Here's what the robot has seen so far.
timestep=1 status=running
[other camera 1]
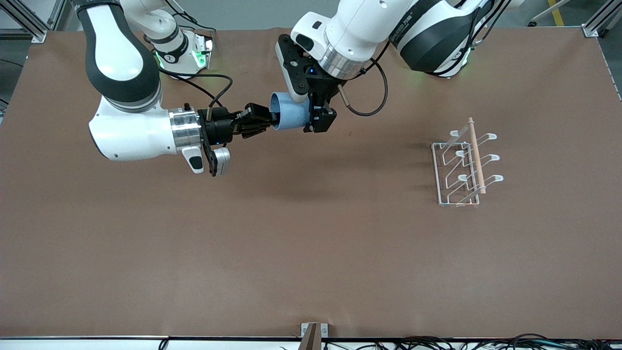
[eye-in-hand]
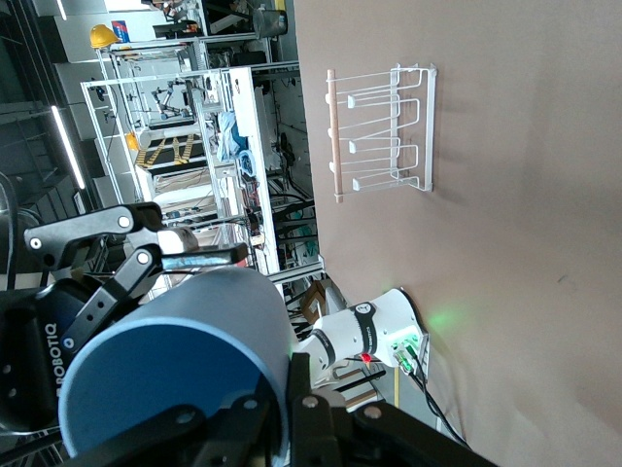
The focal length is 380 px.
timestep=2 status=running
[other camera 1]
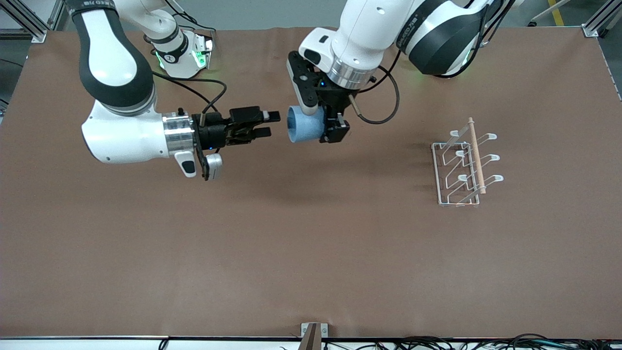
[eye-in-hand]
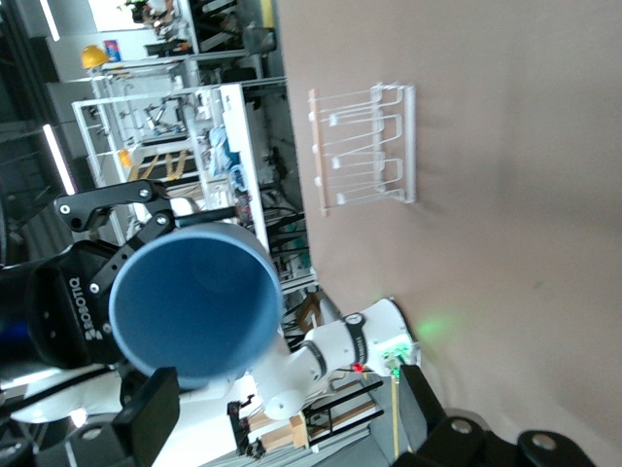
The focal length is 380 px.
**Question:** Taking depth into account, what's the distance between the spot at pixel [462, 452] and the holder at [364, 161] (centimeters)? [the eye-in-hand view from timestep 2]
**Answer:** ~86.7 cm

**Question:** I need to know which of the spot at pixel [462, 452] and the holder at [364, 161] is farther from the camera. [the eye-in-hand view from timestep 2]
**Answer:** Farther: the holder at [364, 161]

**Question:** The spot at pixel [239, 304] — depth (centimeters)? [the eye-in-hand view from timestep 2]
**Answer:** It's 23.9 cm away.

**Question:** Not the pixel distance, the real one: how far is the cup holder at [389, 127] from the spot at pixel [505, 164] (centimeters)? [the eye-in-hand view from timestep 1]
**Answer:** 33.2 cm or so.

